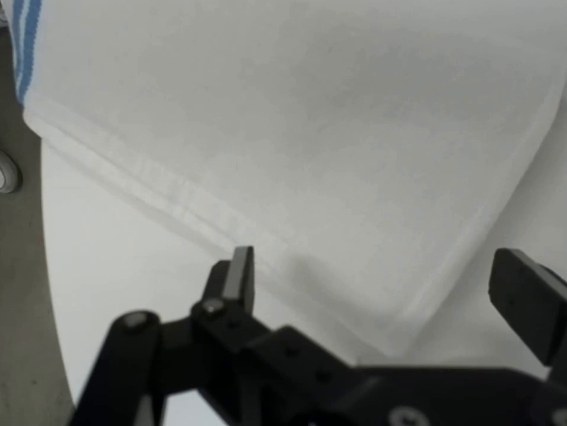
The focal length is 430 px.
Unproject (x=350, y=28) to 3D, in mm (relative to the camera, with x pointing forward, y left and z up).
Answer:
(195, -30, 83)

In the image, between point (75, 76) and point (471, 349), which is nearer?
point (471, 349)

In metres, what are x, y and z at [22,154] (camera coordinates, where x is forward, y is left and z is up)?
(1.249, 0.745, 0.166)

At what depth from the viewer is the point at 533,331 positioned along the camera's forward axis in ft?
0.439

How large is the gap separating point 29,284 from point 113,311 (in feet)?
4.095

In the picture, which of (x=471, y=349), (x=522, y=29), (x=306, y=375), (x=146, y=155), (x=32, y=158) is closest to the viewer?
(x=306, y=375)

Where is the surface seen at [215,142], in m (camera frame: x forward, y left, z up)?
(0.226, 0.035, 0.036)

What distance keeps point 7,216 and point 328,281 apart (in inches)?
53.68

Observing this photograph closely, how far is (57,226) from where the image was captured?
264 millimetres

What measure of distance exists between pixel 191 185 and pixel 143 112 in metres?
0.047

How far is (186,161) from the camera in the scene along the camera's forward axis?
0.761 feet

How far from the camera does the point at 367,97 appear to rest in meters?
0.199

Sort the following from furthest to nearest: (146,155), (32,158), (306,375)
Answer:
(32,158) → (146,155) → (306,375)

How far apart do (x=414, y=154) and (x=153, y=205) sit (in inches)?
5.56

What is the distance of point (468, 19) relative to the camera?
18.2 centimetres

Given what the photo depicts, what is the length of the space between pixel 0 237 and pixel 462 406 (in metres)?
1.516

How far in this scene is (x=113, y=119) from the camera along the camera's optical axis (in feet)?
0.788

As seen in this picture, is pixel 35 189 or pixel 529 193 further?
pixel 35 189

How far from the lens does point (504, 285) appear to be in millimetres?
151

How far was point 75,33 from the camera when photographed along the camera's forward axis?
23.9 cm

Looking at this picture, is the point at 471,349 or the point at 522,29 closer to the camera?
the point at 522,29

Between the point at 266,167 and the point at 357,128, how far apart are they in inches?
1.94

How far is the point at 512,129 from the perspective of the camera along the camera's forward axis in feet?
0.601
